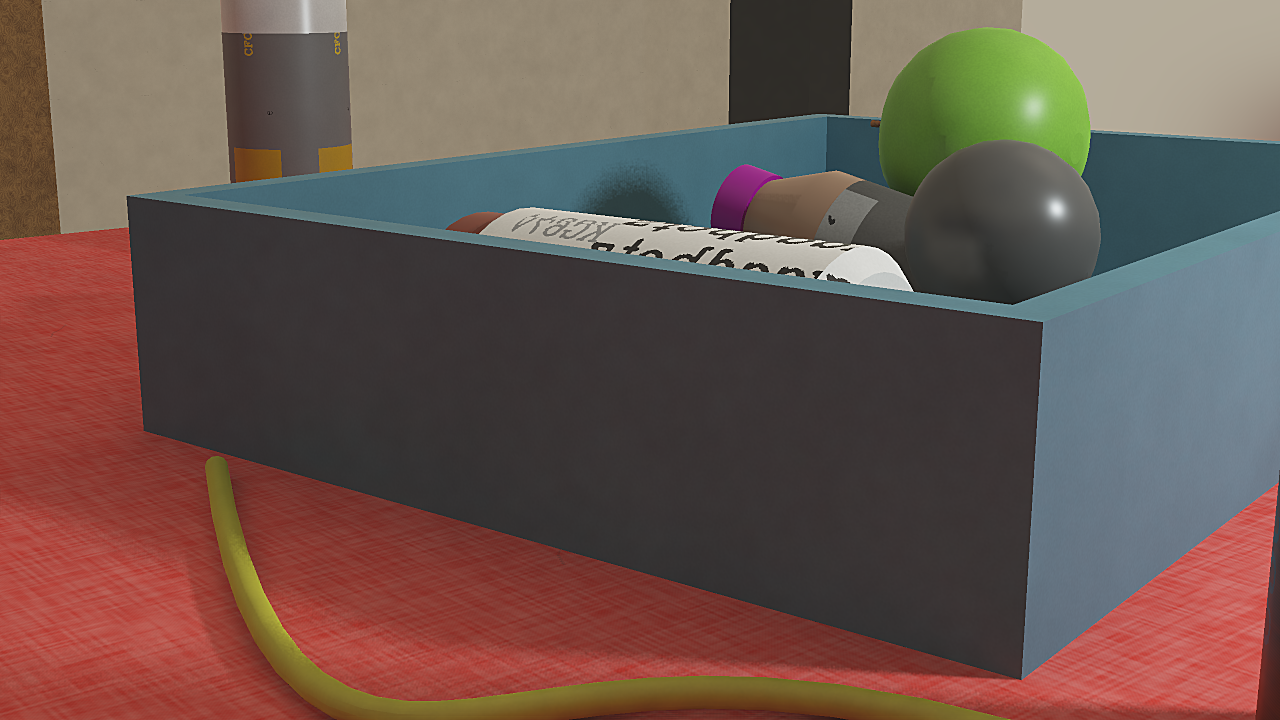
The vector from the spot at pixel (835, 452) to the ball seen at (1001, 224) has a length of 13 centimeters.
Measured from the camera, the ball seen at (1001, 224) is 45 centimeters away.
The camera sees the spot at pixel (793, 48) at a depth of 317 centimeters.
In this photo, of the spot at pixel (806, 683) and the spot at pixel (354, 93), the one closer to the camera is the spot at pixel (806, 683).
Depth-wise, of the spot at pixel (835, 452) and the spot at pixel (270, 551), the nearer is the spot at pixel (835, 452).
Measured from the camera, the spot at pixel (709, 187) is 71 centimeters away.
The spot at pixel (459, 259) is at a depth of 41 centimeters.
